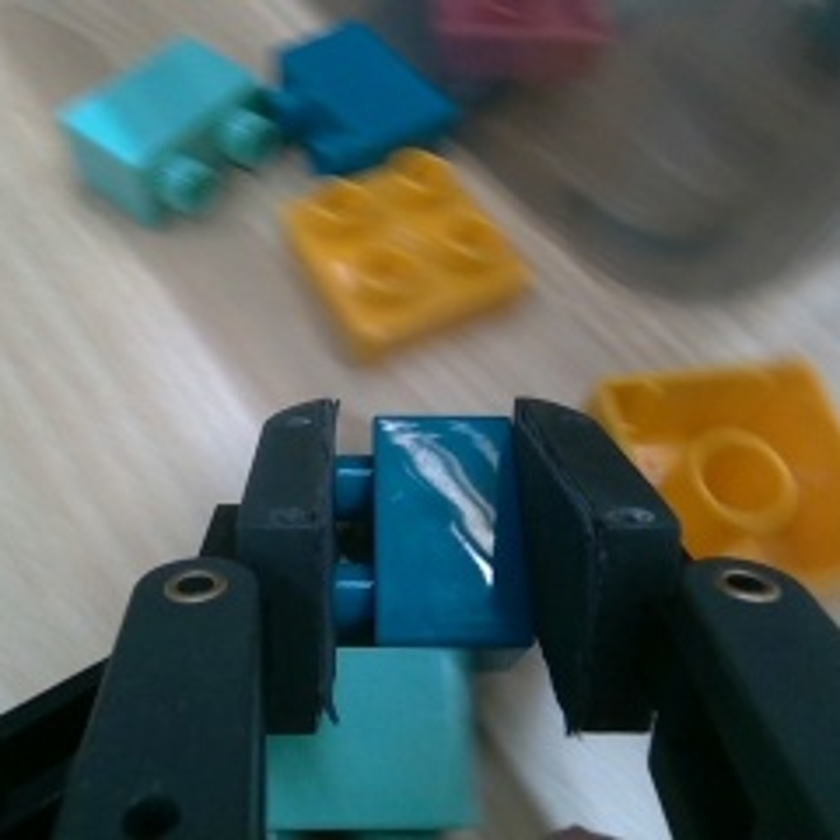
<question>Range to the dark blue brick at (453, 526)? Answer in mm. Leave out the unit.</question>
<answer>81</answer>
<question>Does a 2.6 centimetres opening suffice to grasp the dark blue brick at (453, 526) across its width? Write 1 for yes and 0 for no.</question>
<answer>1</answer>
